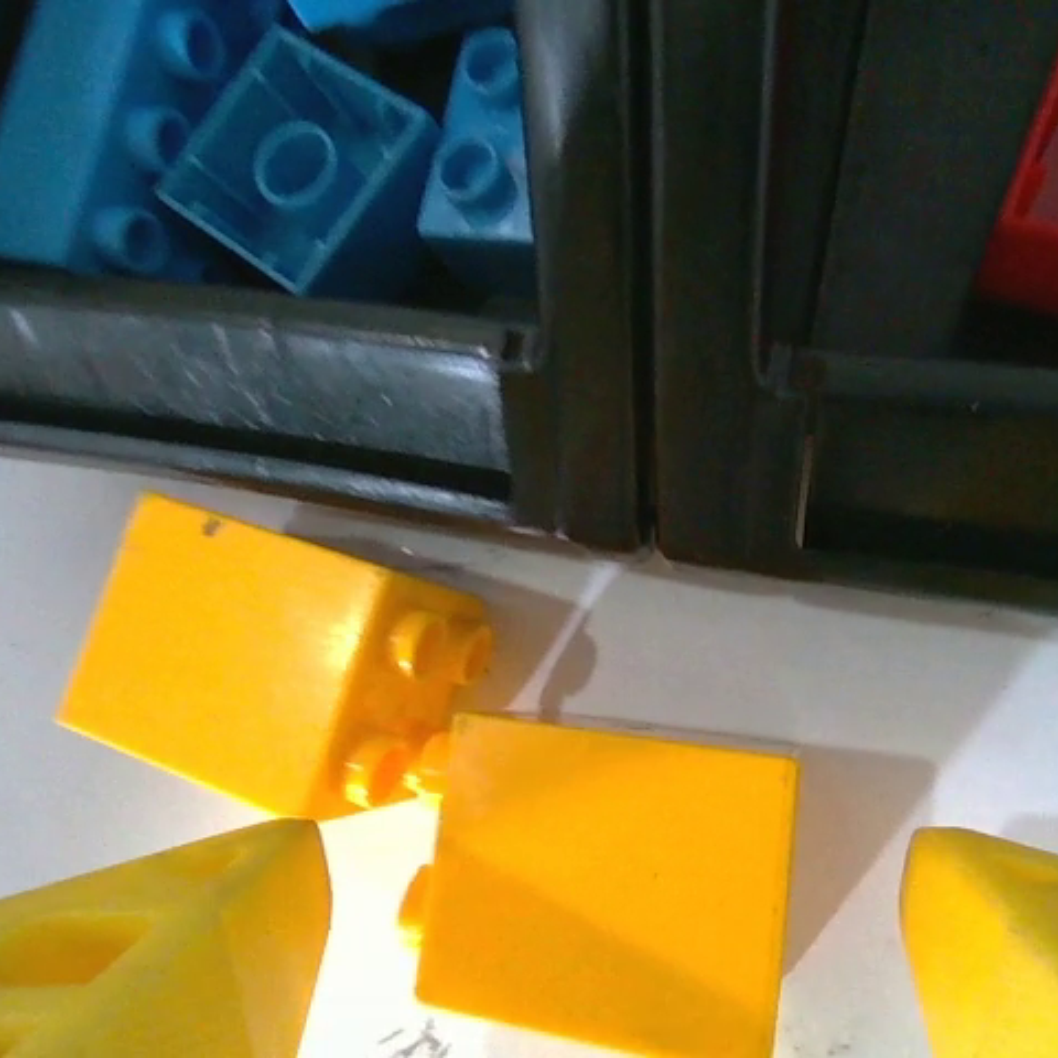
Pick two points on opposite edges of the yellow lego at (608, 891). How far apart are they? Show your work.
Actual size ≈ 3.9 cm
Edges: (425, 868), (788, 914)
Size in pixels = √((788 - 425)² + (914 - 868)²) = 366 px
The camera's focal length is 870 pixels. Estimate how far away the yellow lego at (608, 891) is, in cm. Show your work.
Distance from the camera = focal length × actual size / size in pixels = 870 × 3.9 / 366 = 9.3 cm
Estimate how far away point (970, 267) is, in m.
0.117
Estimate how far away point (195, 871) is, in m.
0.078
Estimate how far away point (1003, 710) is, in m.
0.114
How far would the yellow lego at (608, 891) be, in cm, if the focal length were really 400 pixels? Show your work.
Distance from the camera = focal length × actual size / size in pixels = 400 × 3.9 / 366 = 4.3 cm
